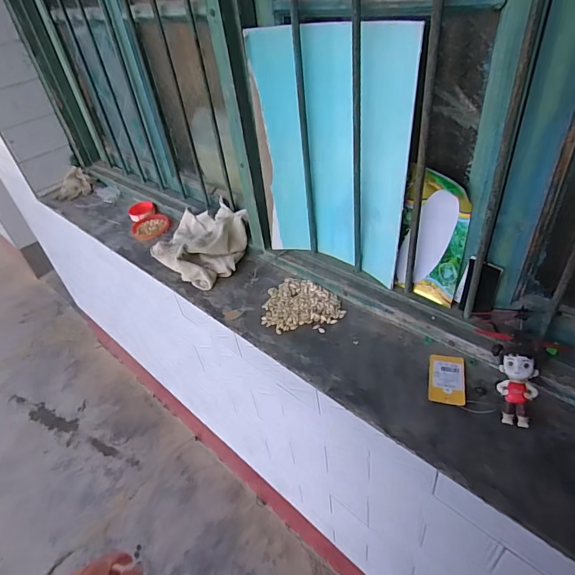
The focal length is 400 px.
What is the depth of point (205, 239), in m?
0.85
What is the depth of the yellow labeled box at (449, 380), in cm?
58.3
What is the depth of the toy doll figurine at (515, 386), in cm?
52.1
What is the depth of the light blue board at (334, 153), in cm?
65.1
